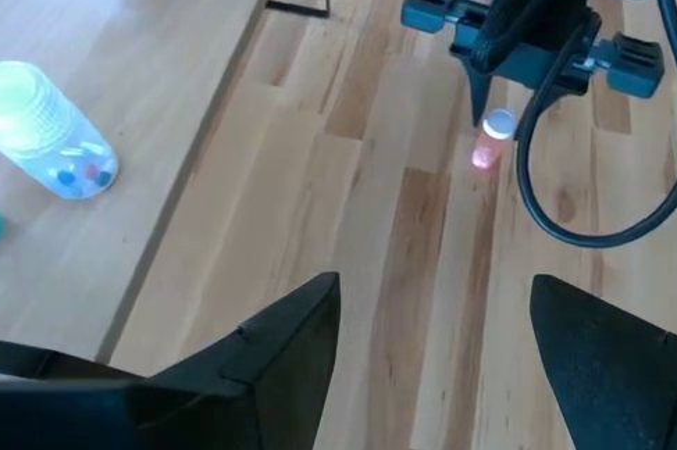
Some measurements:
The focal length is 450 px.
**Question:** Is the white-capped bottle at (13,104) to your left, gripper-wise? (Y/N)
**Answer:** Y.

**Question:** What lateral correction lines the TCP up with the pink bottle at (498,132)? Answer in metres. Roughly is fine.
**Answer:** right: 0.07

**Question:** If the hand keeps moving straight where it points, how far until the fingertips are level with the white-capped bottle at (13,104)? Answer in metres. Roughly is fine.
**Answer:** 0.08

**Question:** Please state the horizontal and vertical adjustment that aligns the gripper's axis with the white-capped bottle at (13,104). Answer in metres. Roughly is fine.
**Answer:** left: 0.16 and up: 0.04

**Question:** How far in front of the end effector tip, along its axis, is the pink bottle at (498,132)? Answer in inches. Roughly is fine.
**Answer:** 11

